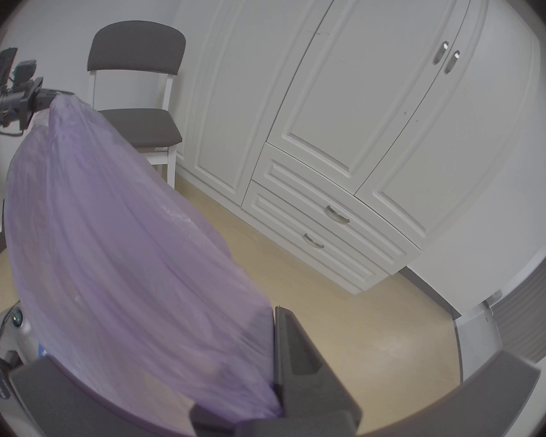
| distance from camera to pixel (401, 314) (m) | 0.876 |
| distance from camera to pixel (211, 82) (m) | 0.568 |
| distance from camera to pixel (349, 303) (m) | 0.788 |
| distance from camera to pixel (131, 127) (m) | 0.357 |
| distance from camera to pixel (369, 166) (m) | 0.517 |
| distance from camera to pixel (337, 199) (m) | 0.618 |
